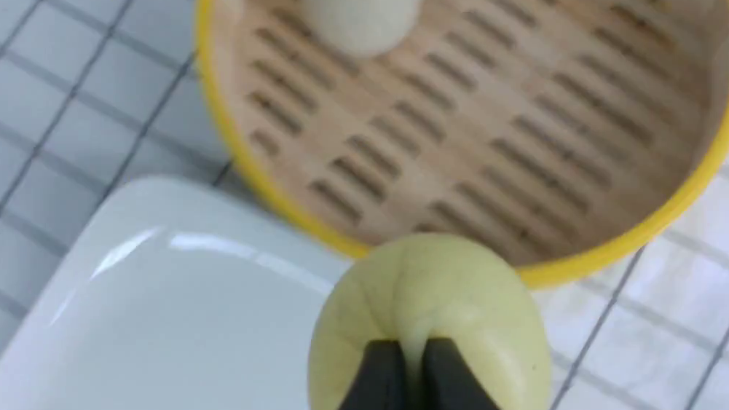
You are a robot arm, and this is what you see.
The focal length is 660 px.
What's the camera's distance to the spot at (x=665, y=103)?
Approx. 28.0 centimeters.
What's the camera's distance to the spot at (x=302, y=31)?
Approx. 31.7 centimeters.
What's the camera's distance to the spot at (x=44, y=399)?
Approx. 32.9 centimeters.
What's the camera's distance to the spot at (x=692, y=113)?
Approx. 27.6 centimeters.
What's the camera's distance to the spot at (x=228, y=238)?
Approx. 32.6 centimeters.
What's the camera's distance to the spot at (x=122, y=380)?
Approx. 32.4 centimeters.
